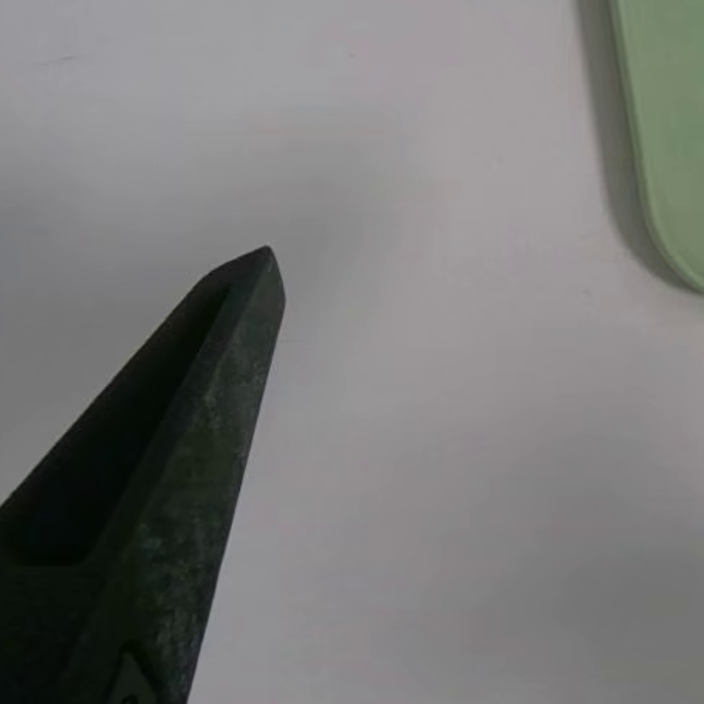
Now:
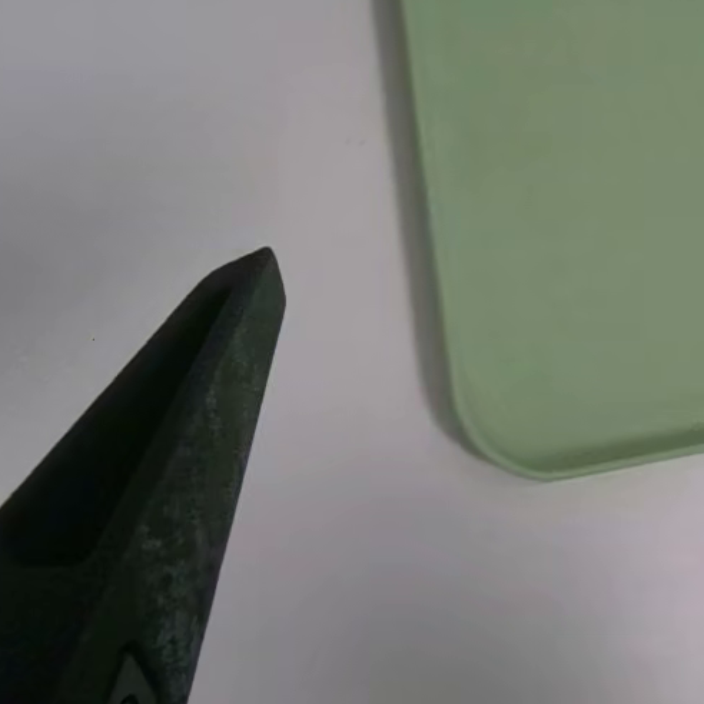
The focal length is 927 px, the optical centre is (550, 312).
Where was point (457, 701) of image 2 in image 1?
[645, 560]
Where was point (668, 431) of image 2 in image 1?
out of view
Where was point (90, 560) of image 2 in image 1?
on the gripper
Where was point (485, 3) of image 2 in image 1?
out of view
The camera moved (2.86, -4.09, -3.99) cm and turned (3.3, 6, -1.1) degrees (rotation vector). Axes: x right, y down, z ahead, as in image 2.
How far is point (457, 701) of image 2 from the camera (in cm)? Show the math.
In image 1: (645, 560)
Lens distortion: small
With the camera's turn undone = (645, 560) rotated by (-3.3, -6, 1.1) degrees = (543, 618)
Parallax in x = 543 − 457 = 86 px
Pixels from centre = 543 − 550 = -7 px
Depth = (focal length × move right − pixels from centre × move ahead) ÷ parallax = (927 × 2.86 − (-7) × (-3.99)) ÷ 86 = (2651.22 − 27.93) ÷ 86 = 2623.29 ÷ 86 = 30.5 cm
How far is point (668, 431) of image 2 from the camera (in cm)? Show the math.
In image 1: out of view, so can't triangulate
Depth by eye ≈ 32.8 cm
